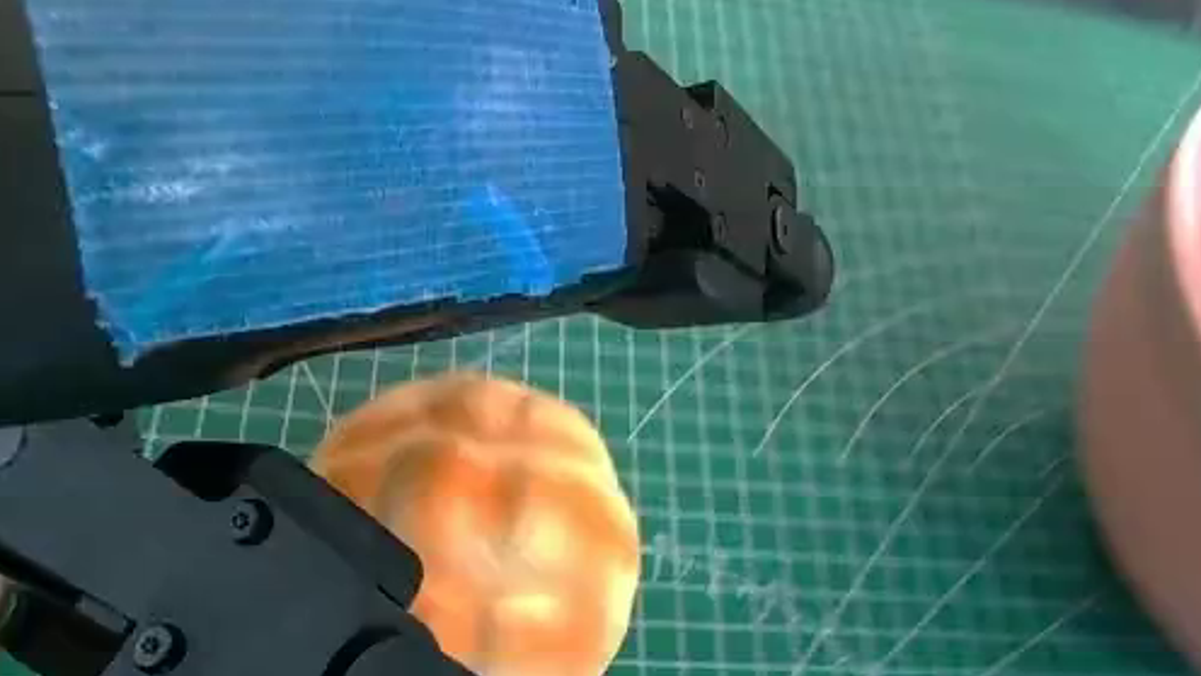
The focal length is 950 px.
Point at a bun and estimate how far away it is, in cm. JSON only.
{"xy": [497, 531], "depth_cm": 17.1}
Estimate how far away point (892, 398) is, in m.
0.274
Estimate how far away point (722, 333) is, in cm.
27.1
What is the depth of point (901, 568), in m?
0.247
